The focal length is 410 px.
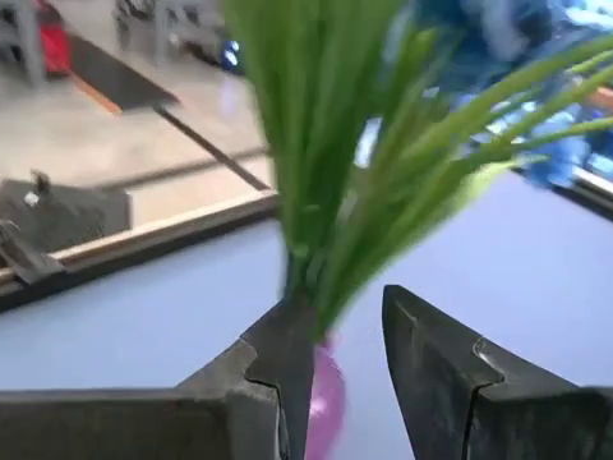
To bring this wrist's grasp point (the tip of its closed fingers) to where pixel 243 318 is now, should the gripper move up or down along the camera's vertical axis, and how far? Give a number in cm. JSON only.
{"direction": "down", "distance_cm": 5.1}

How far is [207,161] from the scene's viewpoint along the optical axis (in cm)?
215.9

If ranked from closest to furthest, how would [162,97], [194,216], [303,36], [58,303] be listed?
[303,36], [58,303], [194,216], [162,97]

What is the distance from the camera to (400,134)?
11.0 cm

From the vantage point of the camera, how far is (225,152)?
227.7 cm

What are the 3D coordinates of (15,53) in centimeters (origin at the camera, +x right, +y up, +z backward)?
(-169.3, 103.0, -241.2)

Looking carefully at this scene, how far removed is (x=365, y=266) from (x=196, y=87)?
3123mm

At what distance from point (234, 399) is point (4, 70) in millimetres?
3195

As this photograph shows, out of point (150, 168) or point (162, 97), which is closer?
point (150, 168)

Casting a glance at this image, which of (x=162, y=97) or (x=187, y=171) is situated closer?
(x=187, y=171)

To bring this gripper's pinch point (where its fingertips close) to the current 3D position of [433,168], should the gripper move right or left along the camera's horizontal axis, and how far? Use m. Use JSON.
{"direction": "right", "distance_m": 0.024}

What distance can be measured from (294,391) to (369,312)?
307 millimetres

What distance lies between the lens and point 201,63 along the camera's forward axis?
3.38 m

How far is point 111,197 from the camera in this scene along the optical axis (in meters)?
0.86

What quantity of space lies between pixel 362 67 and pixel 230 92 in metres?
3.12

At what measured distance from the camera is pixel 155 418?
35 millimetres

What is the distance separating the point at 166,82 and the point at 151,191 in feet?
4.52

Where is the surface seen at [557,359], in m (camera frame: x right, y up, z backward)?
(0.224, -0.116, -0.363)

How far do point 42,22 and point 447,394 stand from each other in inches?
117.07

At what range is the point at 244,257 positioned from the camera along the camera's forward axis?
1.282 feet

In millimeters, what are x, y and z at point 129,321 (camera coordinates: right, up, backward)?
(-131, -68, -305)

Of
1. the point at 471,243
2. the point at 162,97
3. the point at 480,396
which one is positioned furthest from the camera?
the point at 162,97

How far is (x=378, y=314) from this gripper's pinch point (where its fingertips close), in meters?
0.27

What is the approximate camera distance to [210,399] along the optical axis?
3.5cm

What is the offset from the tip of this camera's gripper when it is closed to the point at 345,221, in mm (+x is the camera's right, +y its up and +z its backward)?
(0, 22, -8)

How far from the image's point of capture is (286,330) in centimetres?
7.8

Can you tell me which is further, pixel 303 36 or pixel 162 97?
pixel 162 97
